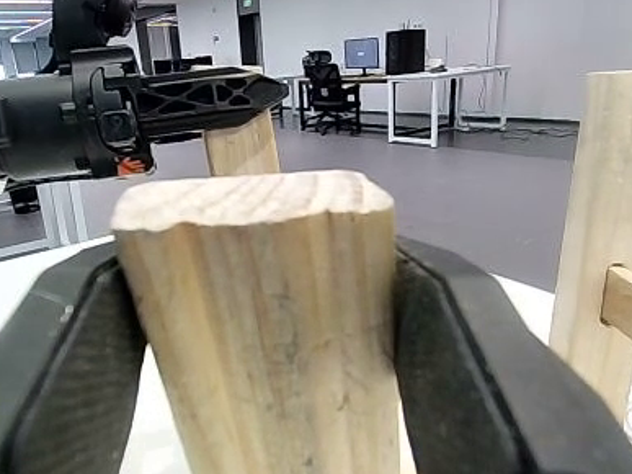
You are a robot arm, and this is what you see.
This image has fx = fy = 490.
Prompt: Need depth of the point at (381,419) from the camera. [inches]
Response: around 3.7 in

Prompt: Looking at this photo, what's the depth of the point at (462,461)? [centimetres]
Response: around 6.4 cm

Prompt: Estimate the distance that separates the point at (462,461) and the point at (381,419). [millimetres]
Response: around 30 mm

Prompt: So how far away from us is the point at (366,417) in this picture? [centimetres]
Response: around 9.1 cm

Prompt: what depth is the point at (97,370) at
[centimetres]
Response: around 7.0 cm

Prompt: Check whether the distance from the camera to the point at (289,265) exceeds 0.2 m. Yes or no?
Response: no

